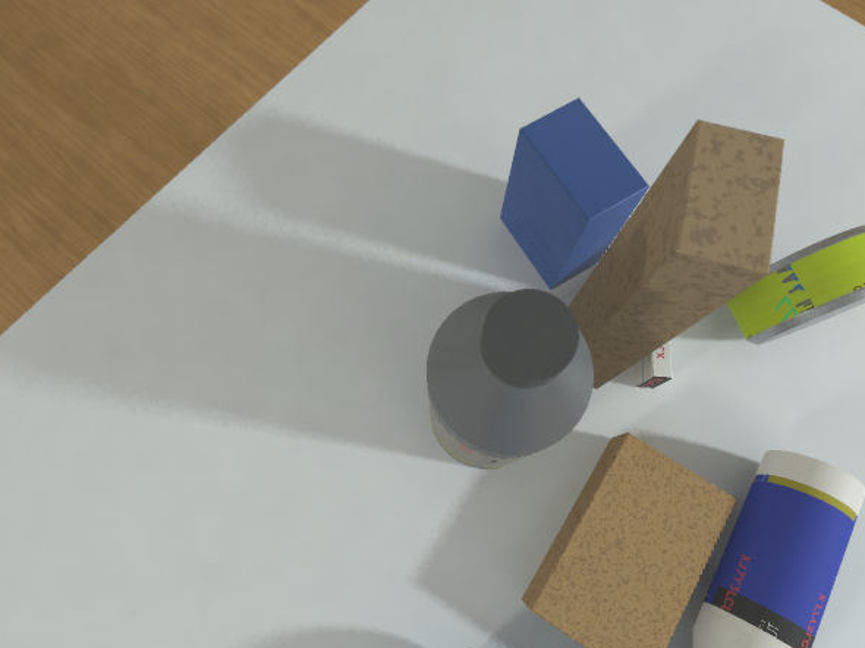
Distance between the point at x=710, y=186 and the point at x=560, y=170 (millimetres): 113 mm
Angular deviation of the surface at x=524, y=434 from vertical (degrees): 31 degrees
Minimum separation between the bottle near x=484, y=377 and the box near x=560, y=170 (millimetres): 57 mm
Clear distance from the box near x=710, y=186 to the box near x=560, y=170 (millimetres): 15 mm
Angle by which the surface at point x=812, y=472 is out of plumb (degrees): 61 degrees
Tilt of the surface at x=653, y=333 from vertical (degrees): 0 degrees
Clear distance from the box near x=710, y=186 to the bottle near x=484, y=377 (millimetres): 14 mm
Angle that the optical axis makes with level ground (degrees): 73 degrees
